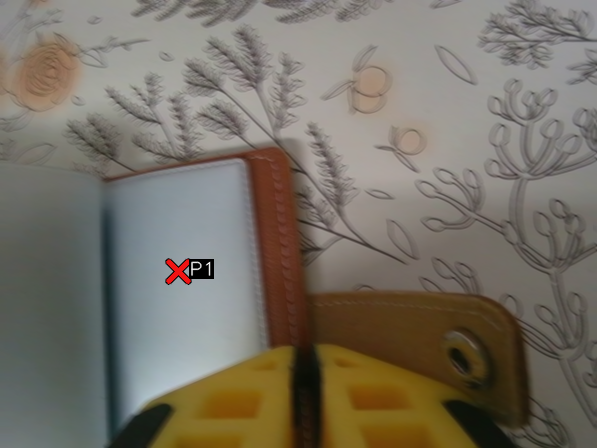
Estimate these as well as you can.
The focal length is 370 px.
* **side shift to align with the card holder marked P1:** 3.3 centimeters to the left
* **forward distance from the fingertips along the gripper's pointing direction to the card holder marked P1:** 1.2 centimeters
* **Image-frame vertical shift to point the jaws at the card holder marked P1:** up
